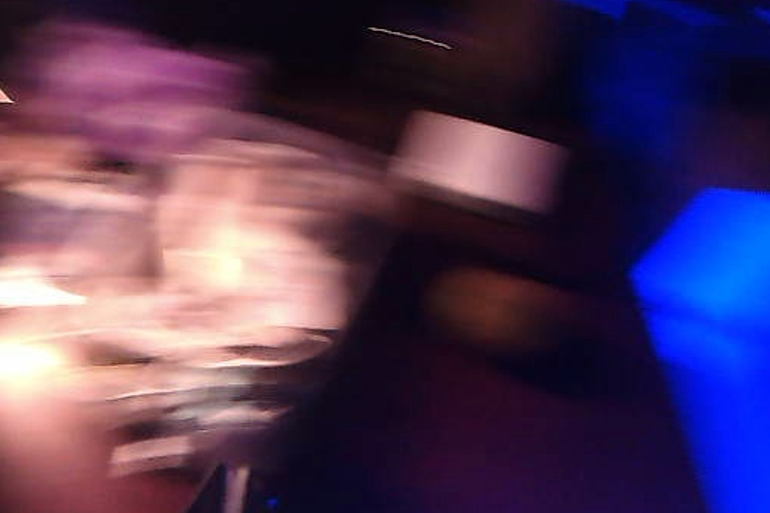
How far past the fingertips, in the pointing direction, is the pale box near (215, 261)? Still 31.8 cm.
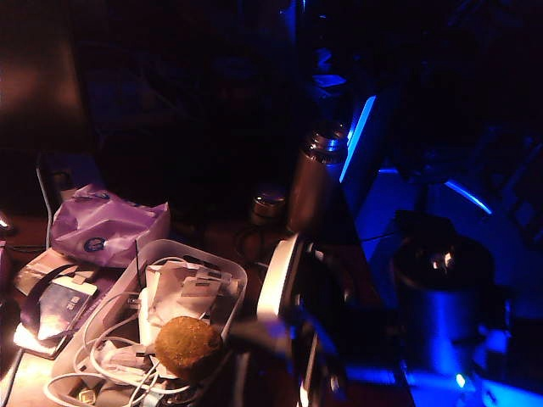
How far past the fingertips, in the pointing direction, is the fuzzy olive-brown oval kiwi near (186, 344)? Still 21.1 cm.
